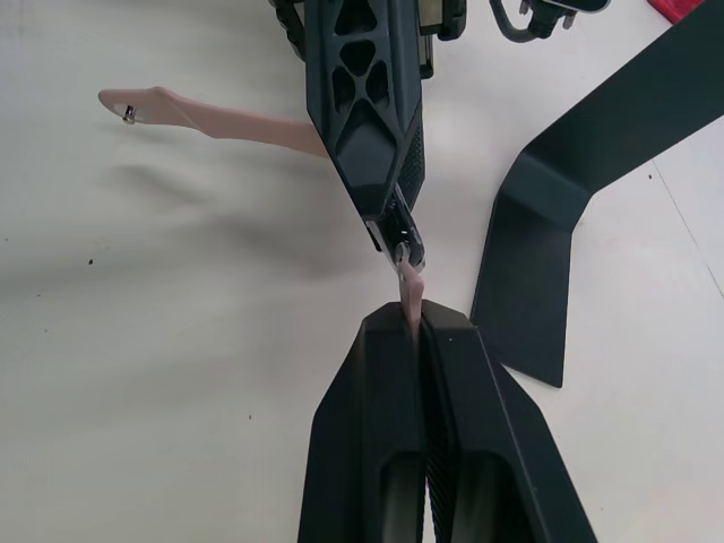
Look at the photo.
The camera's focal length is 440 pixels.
How much greater is the camera distance to the surface at (x=575, y=294) than to the surface at (x=309, y=286)?
A: 1.5 inches
B: 2.5 inches
B
20 inches — is the surface at (x=536, y=24) closer than that to the camera?
A: No
B: Yes
B
how far away is the surface at (x=97, y=195) from the camera in this shot
A: 2.8 inches
B: 6.2 inches
C: 4.2 inches
D: 1.9 inches
B
